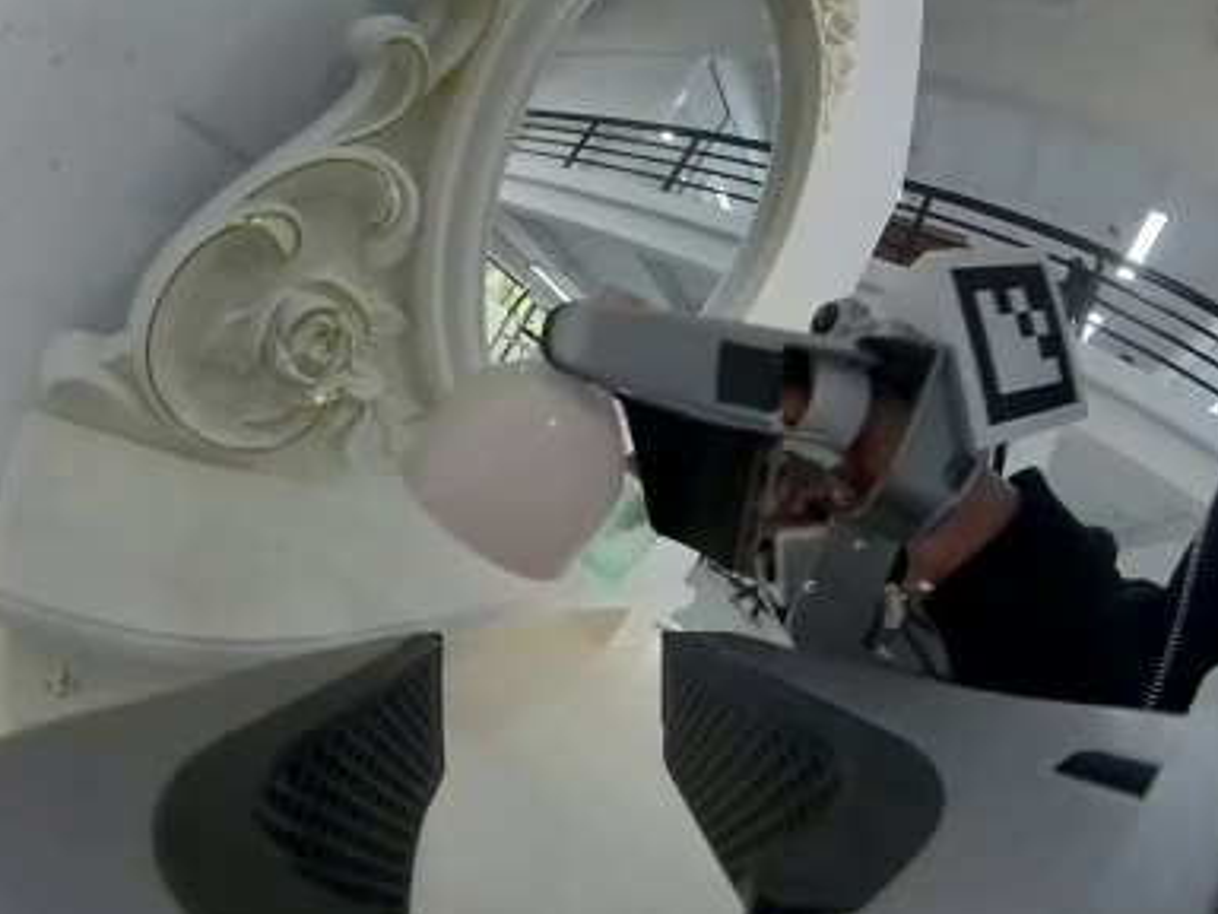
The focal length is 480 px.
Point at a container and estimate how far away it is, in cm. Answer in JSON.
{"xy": [512, 471], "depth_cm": 15.2}
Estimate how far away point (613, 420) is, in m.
0.168
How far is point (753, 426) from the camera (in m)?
0.139
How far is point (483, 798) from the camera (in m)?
0.259
